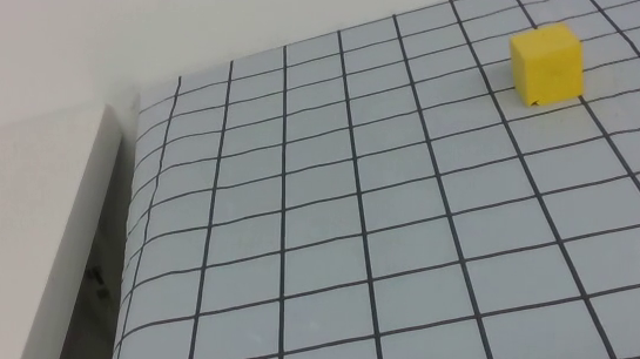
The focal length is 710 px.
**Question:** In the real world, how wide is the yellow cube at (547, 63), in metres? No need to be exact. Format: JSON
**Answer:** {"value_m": 0.04}

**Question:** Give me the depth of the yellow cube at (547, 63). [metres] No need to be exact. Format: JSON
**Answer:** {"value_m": 0.44}

